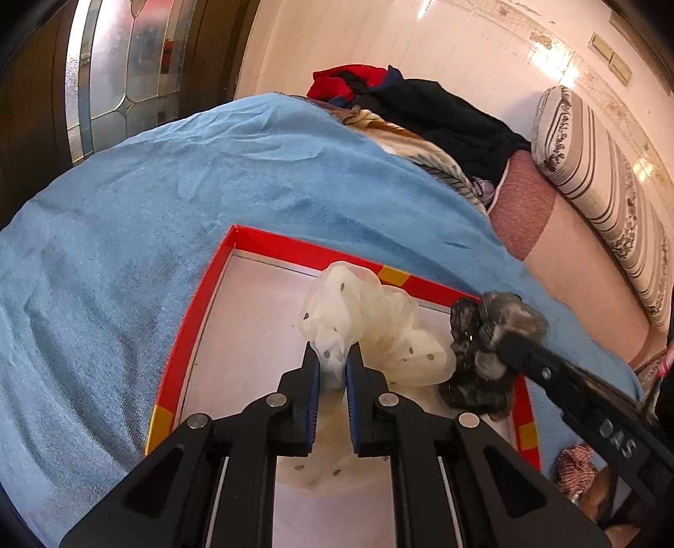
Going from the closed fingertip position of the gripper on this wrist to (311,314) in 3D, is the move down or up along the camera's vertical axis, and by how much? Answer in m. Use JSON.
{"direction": "up", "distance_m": 0.019}

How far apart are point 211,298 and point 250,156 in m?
0.213

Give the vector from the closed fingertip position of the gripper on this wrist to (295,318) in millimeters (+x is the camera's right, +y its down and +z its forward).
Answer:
(-26, -11, 36)

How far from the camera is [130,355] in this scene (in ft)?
0.373

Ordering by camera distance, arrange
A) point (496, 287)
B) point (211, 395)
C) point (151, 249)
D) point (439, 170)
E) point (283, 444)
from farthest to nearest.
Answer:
point (439, 170) > point (496, 287) > point (151, 249) > point (211, 395) > point (283, 444)

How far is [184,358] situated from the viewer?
4.63 inches

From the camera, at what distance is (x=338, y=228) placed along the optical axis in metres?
0.251

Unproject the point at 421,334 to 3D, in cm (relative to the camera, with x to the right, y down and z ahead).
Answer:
(4.8, 2.9, 13.7)

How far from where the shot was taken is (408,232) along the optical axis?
11.50 inches

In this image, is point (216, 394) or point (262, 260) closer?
point (216, 394)

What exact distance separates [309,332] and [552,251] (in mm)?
539

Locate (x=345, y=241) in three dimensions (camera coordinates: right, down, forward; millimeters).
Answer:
(10, -39, 244)

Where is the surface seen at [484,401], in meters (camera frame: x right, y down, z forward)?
(0.097, 0.077, 0.135)

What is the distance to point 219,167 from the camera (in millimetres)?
252

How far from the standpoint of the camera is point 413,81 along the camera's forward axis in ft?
1.480

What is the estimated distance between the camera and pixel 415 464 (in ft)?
0.165

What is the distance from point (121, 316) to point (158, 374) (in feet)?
0.156

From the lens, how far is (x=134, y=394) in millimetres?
102

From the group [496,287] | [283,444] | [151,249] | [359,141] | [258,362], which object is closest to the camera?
[283,444]

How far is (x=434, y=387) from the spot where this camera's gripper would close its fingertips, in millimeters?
91

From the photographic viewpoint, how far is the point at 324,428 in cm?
10.7

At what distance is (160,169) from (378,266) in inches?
10.07

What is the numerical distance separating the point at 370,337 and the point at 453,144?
487mm

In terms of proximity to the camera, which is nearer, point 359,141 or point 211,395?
point 211,395

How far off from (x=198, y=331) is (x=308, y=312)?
0.071m

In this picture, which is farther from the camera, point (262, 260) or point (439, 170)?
point (439, 170)

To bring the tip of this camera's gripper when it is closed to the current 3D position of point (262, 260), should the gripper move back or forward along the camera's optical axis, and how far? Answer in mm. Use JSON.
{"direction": "forward", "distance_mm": 57}
